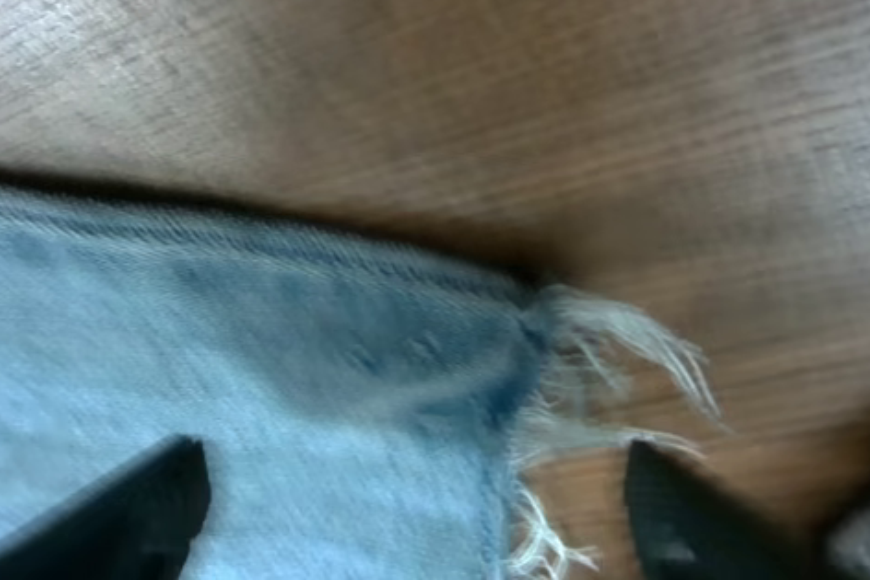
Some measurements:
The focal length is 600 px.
Input: Which way and how far, horizontally and vertically, to line the fingers up with the light blue denim jeans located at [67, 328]? [meters]
Output: 0.061 to the left, then 0.015 up
Input: Determine the axial distance between the fingertips and the light blue denim jeans. [meters]
Output: 0.016
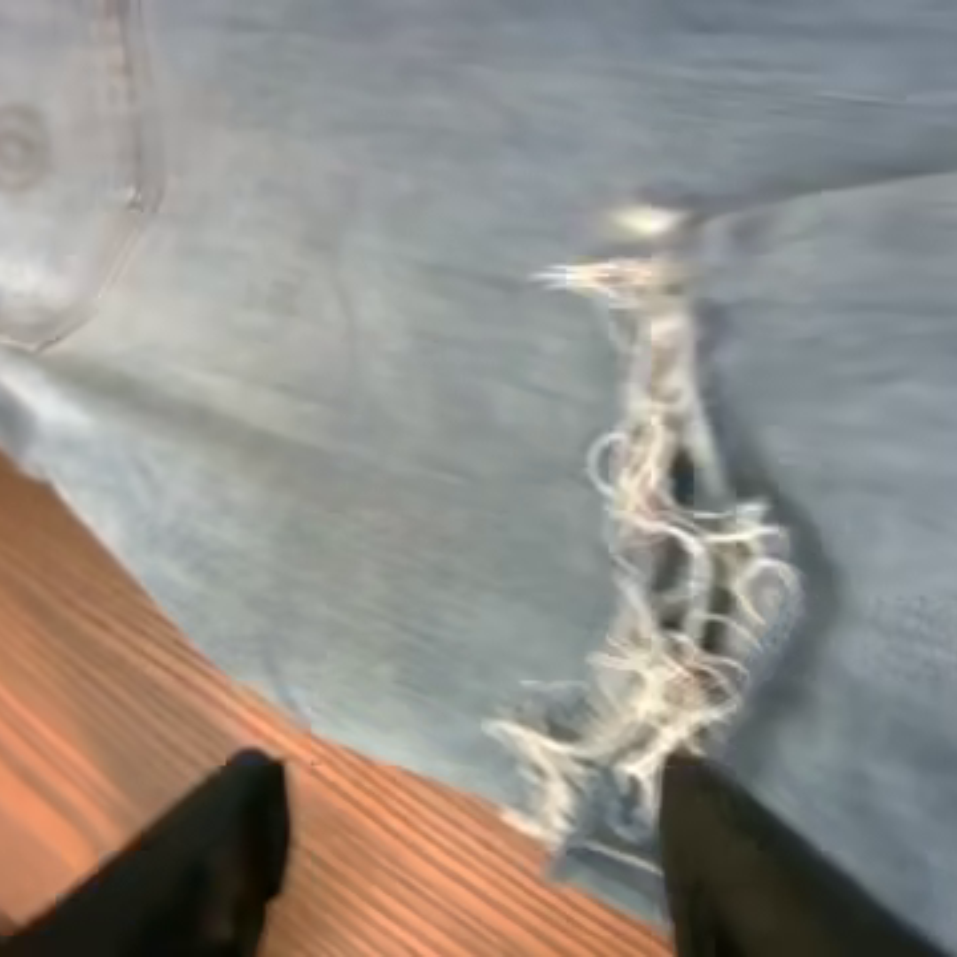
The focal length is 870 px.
Input: Which way and how far, horizontally and vertically, to line the fingers up with the light blue denim jeans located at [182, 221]? [meters]
Output: 0.079 to the left, then 0.037 up
Input: Determine the axial distance between the fingertips and the light blue denim jeans. [meters]
Output: 0.167
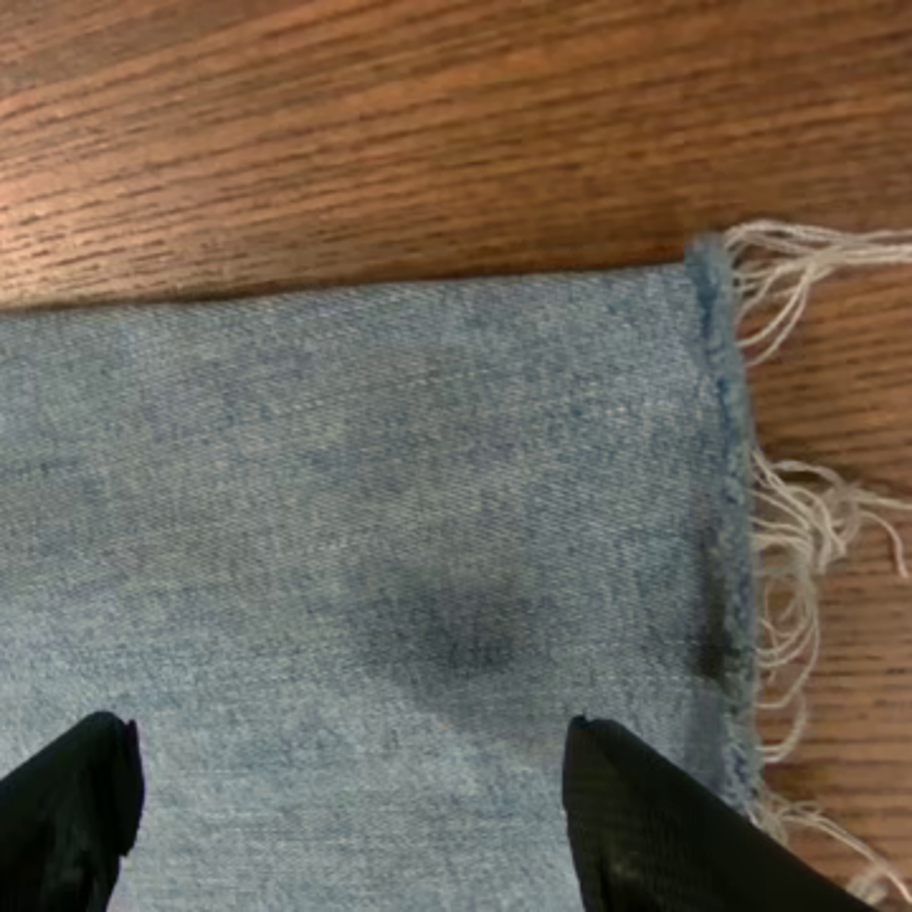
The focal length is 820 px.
Input: Which way and how far, horizontally and vertically, to line the fingers up with the blue cloth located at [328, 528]? [meters]
Output: 0.004 to the left, then 0.008 up
Input: Determine the axial distance between the fingertips and the blue cloth. [meters]
Output: 0.039
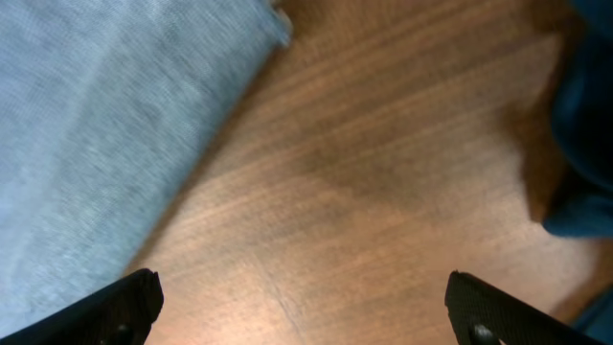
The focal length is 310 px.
Input: Which way and how far, horizontally and vertically, to line the fingers up with the light blue denim jeans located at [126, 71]? [meters]
Output: 0.082 to the left, then 0.054 up
Input: Determine the axial distance between the fingertips and the light blue denim jeans. [meters]
Output: 0.075
